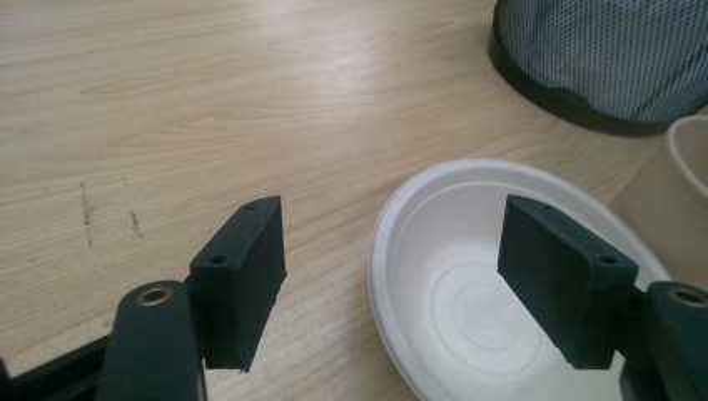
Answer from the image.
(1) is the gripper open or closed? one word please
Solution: open
(2) Please estimate how far the surface at x=242, y=214 lies from the bowl at x=466, y=276. I need it in metres. Reply in plain English.
Solution: Measured in 3D, the distance from the surface at x=242, y=214 to the bowl at x=466, y=276 is 0.139 meters.
(3) What distance is the surface at x=493, y=65 from the camera at, in metres? Reply in plain English.
Solution: From where the picture was taken, the surface at x=493, y=65 is about 0.329 meters away.
(4) If you measured straight from the surface at x=313, y=109 to the surface at x=511, y=104 with a ruler, what would you get, in metres? Reply in plain English.
Solution: The direct distance between the surface at x=313, y=109 and the surface at x=511, y=104 works out to 0.165 meters.
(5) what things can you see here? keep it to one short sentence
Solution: a white bowl, a black mesh container and a pale cup-like container on a wooden surface, plus the black gripper fingers.
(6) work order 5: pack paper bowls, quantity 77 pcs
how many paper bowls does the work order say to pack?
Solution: 77 pcs
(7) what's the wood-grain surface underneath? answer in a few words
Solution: the bowl and the containers
(8) From the camera's point of view, which is nearer: the bowl at x=466, y=276 or the surface at x=313, y=109? Reply in plain English.
Solution: In the depth comparison of the bowl at x=466, y=276 and the surface at x=313, y=109, the closer one is the bowl at x=466, y=276.
